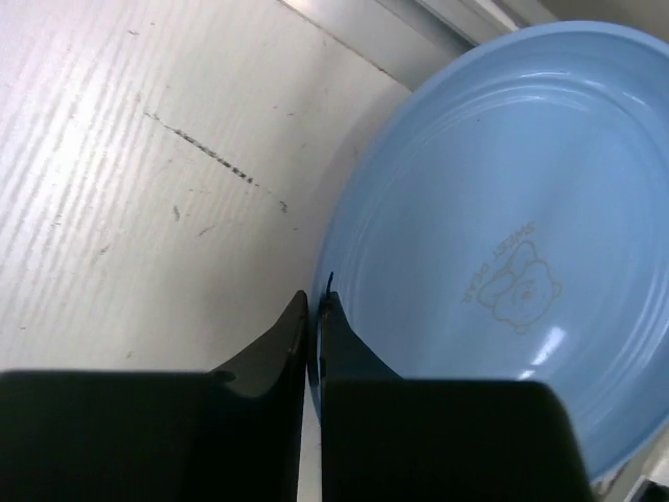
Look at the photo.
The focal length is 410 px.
### If I'm looking through this camera, how far away is the bear emblem at column 521, row 292?
[A] 0.9 inches [B] 7.1 inches [C] 3.5 inches [D] 1.8 inches
B

### If I'm looking through this camera, how far away is the light blue plate at column 496, row 248?
[A] 18.6 inches [B] 11.1 inches [C] 6.7 inches [D] 4.0 inches
C

### How wide do my fingers need to spread to hold the bear emblem at column 521, row 292?
[A] 4.8 inches [B] 2.0 inches [C] 3.1 inches [D] 1.3 inches
D

